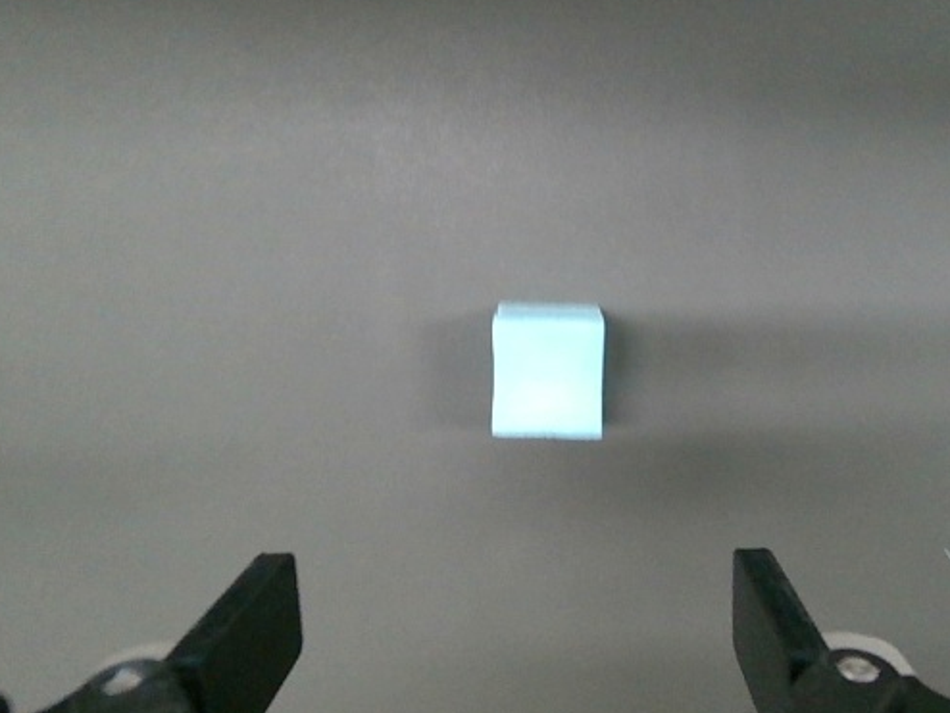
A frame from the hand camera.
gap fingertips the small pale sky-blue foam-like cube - 9 inches.
